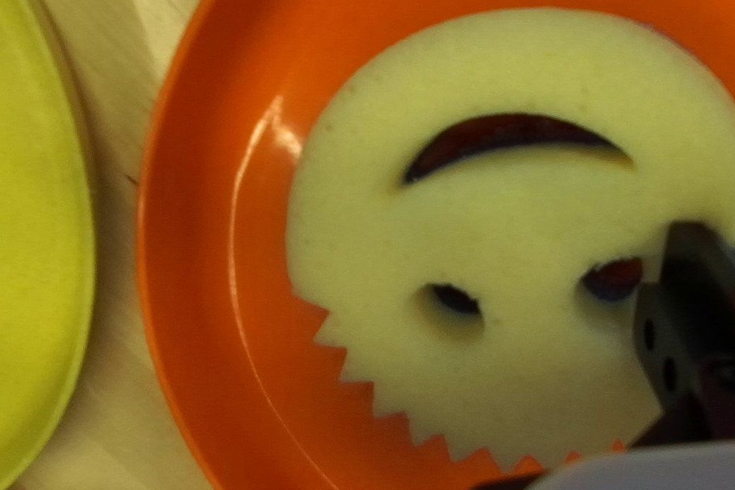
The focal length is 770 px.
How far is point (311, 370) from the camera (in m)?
0.228
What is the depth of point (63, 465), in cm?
25.7
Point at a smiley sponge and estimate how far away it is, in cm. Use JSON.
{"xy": [521, 218], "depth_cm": 15.7}
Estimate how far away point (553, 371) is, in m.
0.173
